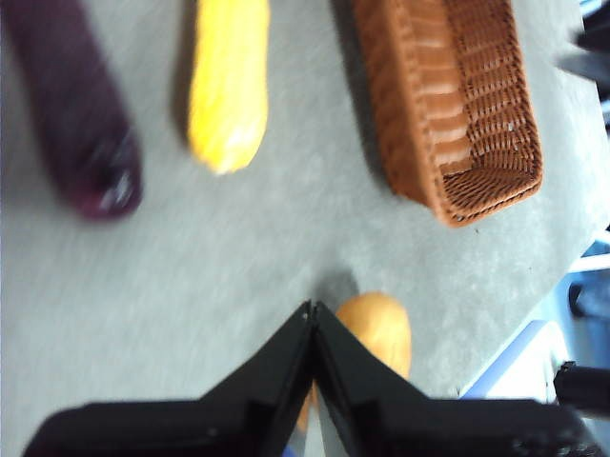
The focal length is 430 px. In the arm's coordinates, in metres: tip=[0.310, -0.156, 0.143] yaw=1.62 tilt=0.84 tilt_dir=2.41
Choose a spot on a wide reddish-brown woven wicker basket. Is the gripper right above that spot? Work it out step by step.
Wide reddish-brown woven wicker basket: pixel (460, 152)
Going straight down, the gripper lands at: (159, 317)
Offset right in the picture: about 0.295 m
Offset up in the picture: about 0.164 m
Picture right, in the arm's axes = (cos(yaw), sin(yaw)) = (cos(1.62), sin(1.62)) = (-0.049, 0.999)
Picture up, in the arm's axes = (-sin(yaw), cos(yaw)) = (-0.999, -0.049)
Move = offset right * picture right + offset up * picture up = 0.295 * (-0.049, 0.999) + 0.164 * (-0.999, -0.049) = (-0.178, 0.287) m
Goal = tip + move = (0.310, -0.156) + (-0.178, 0.287) = (0.132, 0.131) m
Length of the move = sqrt((-0.178)^2 + 0.287^2) = 0.338 m
Lined up (within 0.02 m)? 0.338 >= 0.02, so no
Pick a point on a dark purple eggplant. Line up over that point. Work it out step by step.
Dark purple eggplant: pixel (90, 149)
Going straight down, the gripper lands at: (159, 317)
Offset right in the picture: about -0.048 m
Offset up in the picture: about 0.073 m
Picture right, in the arm's axes = (cos(yaw), sin(yaw)) = (cos(1.62), sin(1.62)) = (-0.049, 0.999)
Picture up, in the arm's axes = (-sin(yaw), cos(yaw)) = (-0.999, -0.049)
Move = offset right * picture right + offset up * picture up = -0.048 * (-0.049, 0.999) + 0.073 * (-0.999, -0.049) = (-0.071, -0.052) m
Goal = tip + move = (0.310, -0.156) + (-0.071, -0.052) = (0.239, -0.208) m
Length of the move = sqrt((-0.071)^2 + (-0.052)^2) = 0.088 m
Already lined up (within 0.02 m)? 0.088 >= 0.02, so no
